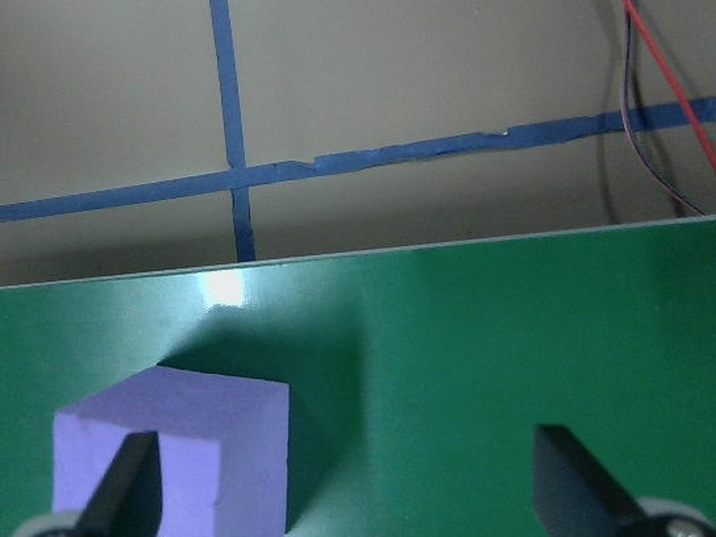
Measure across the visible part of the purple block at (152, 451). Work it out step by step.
True size: about 8.0 cm
Opposite edges: (54, 450), (285, 454)
Size in the image = sqrt((285 - 54)^2 + (454 - 450)^2) = 231 px
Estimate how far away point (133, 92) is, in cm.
33.2
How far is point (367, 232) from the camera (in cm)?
29.1
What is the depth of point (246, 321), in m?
0.234
